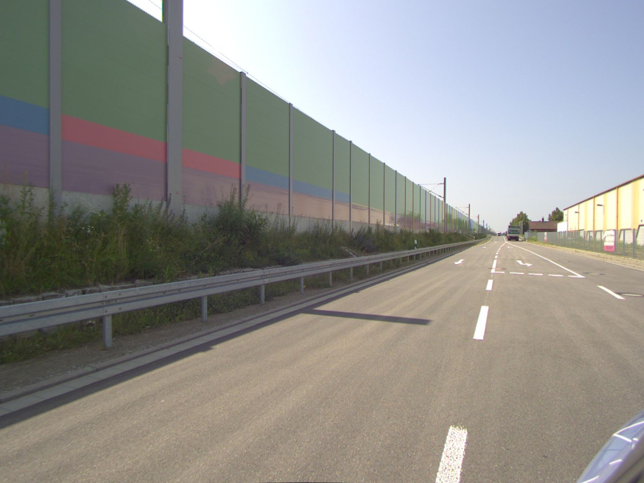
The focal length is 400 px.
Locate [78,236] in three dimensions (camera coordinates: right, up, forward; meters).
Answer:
(-4.59, 0.09, 7.33)

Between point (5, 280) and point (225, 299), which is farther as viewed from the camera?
point (225, 299)

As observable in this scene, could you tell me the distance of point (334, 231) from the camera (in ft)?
63.4

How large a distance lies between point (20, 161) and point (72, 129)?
1316 mm

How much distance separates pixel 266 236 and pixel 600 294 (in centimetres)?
1005

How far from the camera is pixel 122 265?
7.84 m

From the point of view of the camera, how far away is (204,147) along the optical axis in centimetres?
1183

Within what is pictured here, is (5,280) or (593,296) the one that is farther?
(593,296)

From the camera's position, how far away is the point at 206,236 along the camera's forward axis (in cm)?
1078

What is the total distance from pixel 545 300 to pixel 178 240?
8.83 m

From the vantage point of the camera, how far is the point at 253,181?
46.6ft

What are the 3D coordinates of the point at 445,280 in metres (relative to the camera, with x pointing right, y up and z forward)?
(4.18, -1.26, 13.75)

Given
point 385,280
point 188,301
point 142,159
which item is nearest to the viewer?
point 188,301

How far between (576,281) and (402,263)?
9.13 meters

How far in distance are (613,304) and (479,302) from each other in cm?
302

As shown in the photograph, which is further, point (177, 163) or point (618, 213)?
point (618, 213)

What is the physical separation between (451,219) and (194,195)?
64.4 meters

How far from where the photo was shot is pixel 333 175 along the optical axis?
21.1m

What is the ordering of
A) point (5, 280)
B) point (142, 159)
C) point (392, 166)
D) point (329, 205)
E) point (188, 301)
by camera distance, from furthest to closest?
point (392, 166) → point (329, 205) → point (142, 159) → point (188, 301) → point (5, 280)

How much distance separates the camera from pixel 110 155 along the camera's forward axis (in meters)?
8.92

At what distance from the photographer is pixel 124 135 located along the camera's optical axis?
9260mm

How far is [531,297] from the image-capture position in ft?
31.9

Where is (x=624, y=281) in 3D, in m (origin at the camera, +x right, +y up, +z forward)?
(10.19, -1.28, 13.97)
